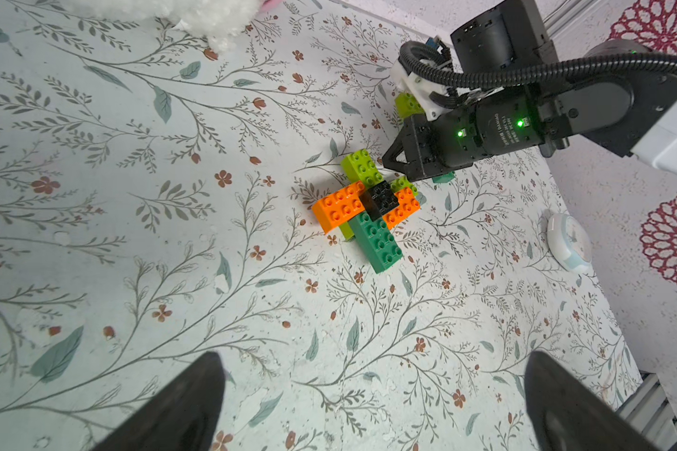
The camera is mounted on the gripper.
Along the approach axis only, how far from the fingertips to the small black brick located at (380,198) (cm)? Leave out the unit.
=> 24.7
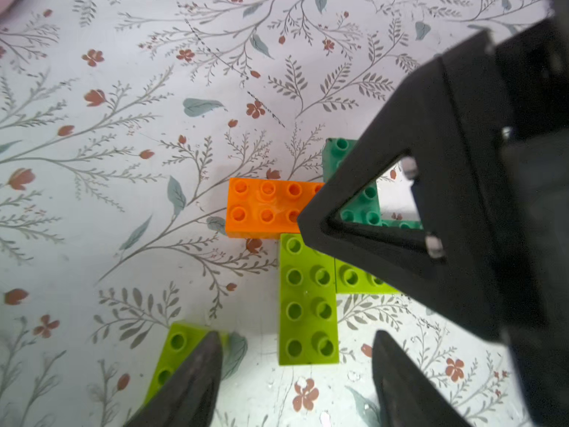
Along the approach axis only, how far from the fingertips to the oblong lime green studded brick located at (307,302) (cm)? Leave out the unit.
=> 3.6
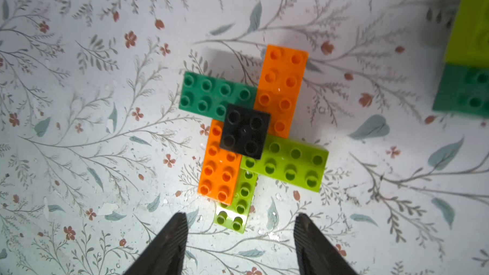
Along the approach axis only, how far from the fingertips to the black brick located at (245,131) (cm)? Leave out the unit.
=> 4.9
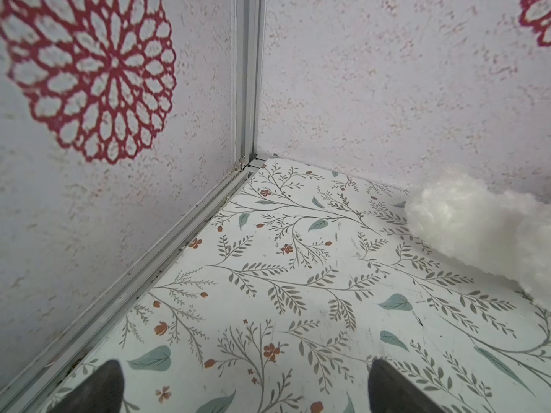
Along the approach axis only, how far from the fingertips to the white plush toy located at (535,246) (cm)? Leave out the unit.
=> 7.7
